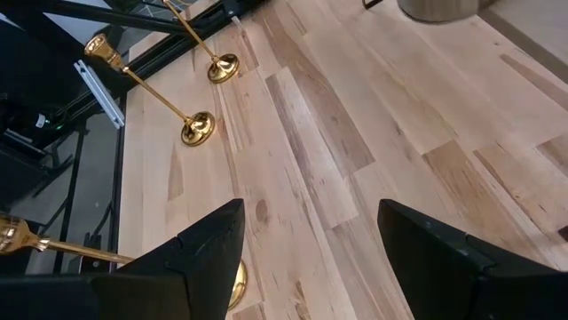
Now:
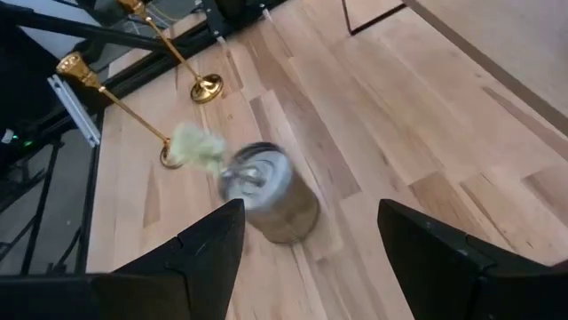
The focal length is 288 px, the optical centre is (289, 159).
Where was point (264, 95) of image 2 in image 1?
[280, 73]
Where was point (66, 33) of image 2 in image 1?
[88, 18]
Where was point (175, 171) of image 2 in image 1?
[196, 147]
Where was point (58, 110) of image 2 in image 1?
[83, 95]
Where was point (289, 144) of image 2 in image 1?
[305, 119]
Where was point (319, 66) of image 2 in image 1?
[334, 41]
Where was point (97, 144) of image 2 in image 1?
[121, 126]
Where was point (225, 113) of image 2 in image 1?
[242, 91]
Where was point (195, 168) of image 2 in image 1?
[215, 144]
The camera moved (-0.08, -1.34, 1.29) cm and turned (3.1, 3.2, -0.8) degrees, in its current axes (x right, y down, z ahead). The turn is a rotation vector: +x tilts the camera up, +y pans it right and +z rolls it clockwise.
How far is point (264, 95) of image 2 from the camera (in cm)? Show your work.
Match in image 1: (280, 73)
Lens distortion: small
With the camera's turn undone = (280, 73) rotated by (-3.1, -3.2, 0.8) degrees = (265, 89)
Parallax in y = 89 - 95 = -6 px, too small to triangulate
Depth ≈ 46.4 cm
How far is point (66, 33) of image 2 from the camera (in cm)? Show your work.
Match in image 1: (88, 18)
Lens distortion: small
With the camera's turn undone = (88, 18) rotated by (-3.1, -3.2, 0.8) degrees = (71, 29)
Parallax in x = 71 - 66 = 5 px, too small to triangulate
Depth ≈ 50.5 cm
